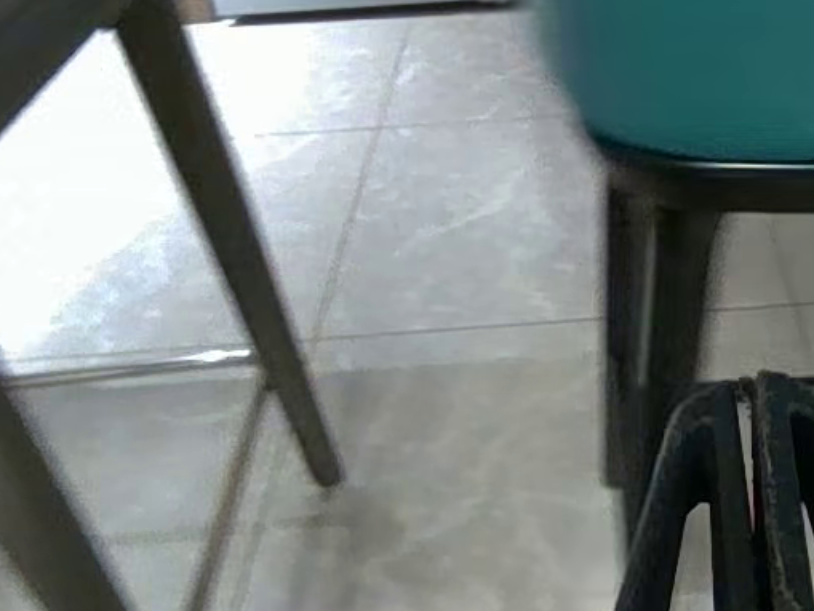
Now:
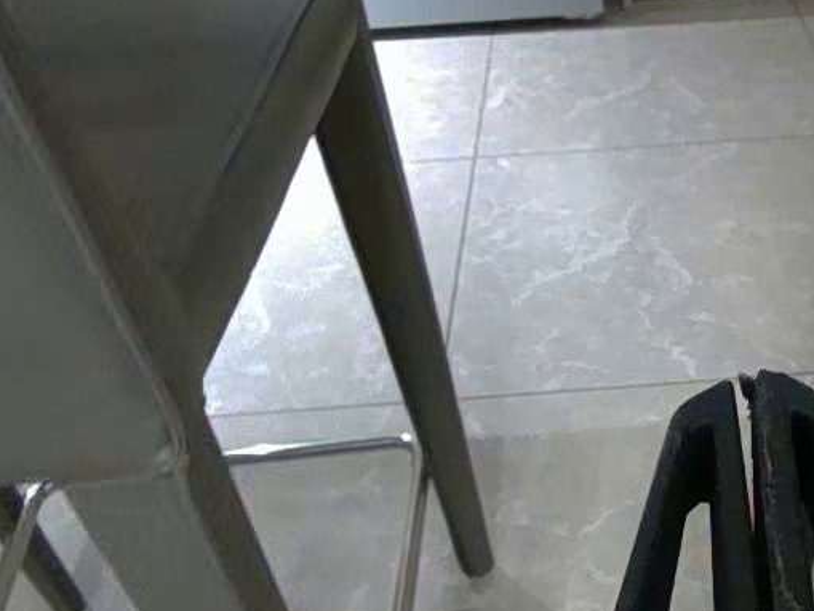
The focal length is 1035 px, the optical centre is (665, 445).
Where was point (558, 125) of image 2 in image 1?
[461, 98]
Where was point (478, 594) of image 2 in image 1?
[328, 501]
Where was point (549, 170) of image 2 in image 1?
[445, 138]
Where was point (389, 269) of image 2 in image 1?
[205, 188]
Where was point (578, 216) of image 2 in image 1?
[465, 179]
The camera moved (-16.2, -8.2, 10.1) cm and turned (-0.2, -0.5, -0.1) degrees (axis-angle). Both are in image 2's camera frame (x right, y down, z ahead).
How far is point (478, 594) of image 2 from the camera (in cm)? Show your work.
In image 1: (328, 501)
Lens distortion: small
Corrected for the turn = (328, 501) rotated by (0.2, 0.5, 0.1) degrees = (338, 497)
Shift in x = 338 − 478 = -140 px
Pixels from centre = 338 − 665 = -327 px
Depth = (focal length × move right − pixels from centre × move ahead) ÷ shift = (1035 × (-16.2) − (-327) × 10.1) ÷ (-140) = (-16767 − (-3302.7)) ÷ (-140) = -13464.3 ÷ (-140) = 96.2 cm
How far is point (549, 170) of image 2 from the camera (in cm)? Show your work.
In image 1: (445, 138)
Lens distortion: small
Corrected for the turn = (445, 138) rotated by (0.2, 0.5, 0.1) degrees = (455, 134)
Shift in x = 455 − 549 = -94 px
Pixels from centre = 455 − 665 = -210 px
Depth = (focal length × move right − pixels from centre × move ahead) ÷ shift = (1035 × (-16.2) − (-210) × 10.1) ÷ (-94) = (-16767 − (-2121)) ÷ (-94) = -14646 ÷ (-94) = 155.8 cm
